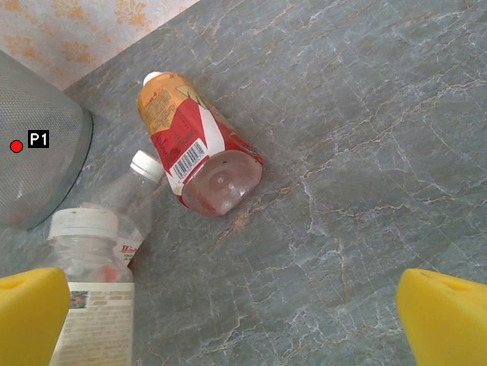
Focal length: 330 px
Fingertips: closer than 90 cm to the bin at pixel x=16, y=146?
Yes.
